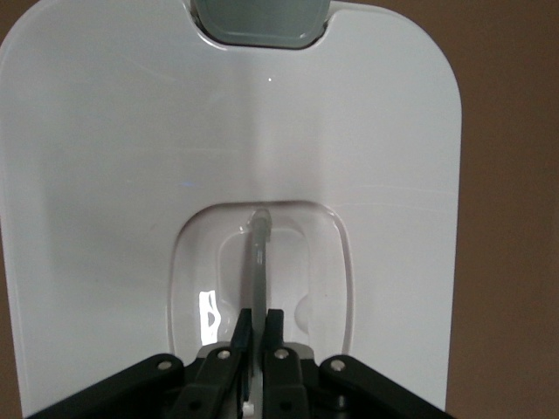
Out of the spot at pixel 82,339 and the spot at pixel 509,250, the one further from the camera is the spot at pixel 509,250.
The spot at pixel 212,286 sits 17.8cm from the camera.
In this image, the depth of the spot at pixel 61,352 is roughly 16.7cm.
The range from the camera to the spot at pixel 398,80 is 17.8cm.
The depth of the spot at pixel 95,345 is 16.9cm.
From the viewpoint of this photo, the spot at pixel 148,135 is 16.4cm away.
